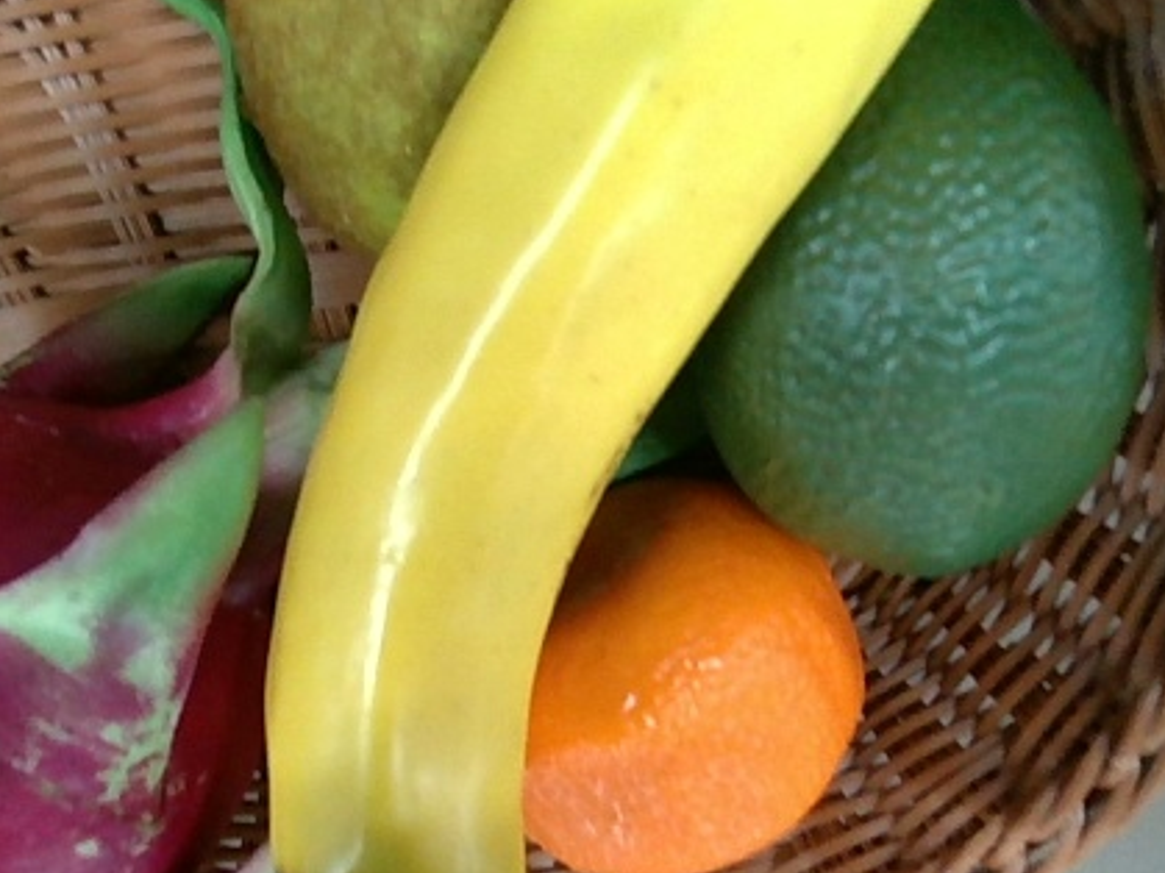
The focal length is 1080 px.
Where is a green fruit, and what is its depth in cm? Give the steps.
Location: (916, 373)
Endpoints: (806, 538), (1105, 109)
Span in pixels = sqrt((1105 - 806)^2 + (538 - 109)^2) = 523 px
True span: about 6.5 cm
Depth = focal length * true span / span in pixels = 1080 * 6.5 / 523 = 13.4 cm
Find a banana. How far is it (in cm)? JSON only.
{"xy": [693, 40], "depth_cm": 9.9}
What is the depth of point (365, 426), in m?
0.114
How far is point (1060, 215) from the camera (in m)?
0.126
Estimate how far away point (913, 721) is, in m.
0.198
